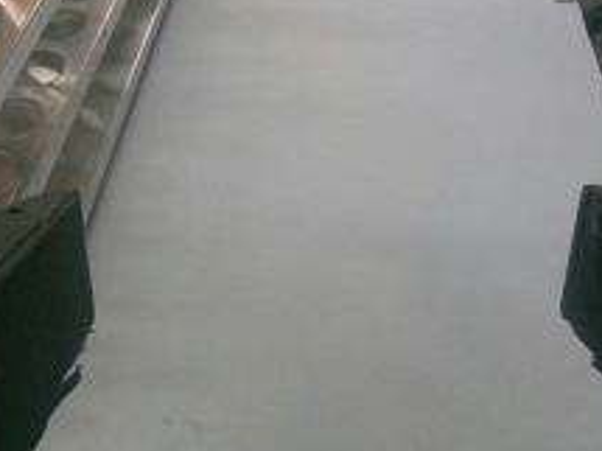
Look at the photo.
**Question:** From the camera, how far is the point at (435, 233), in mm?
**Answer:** 202 millimetres.

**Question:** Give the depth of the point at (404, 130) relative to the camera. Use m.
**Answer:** 0.233 metres.

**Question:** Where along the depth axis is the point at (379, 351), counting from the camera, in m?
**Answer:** 0.175 metres.

